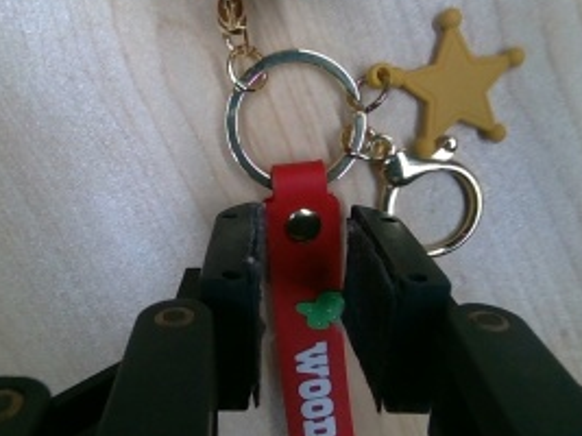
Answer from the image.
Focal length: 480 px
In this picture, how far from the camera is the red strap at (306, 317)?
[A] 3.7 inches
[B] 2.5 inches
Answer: A
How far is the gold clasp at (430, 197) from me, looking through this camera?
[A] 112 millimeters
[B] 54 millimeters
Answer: A
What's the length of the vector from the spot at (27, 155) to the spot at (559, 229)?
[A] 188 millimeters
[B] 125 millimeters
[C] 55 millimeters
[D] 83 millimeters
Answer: B
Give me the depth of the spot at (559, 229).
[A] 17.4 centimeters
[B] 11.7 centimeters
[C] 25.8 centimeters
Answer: B
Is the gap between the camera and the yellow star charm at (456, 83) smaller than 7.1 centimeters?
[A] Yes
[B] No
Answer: B
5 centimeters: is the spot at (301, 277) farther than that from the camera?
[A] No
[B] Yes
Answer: B
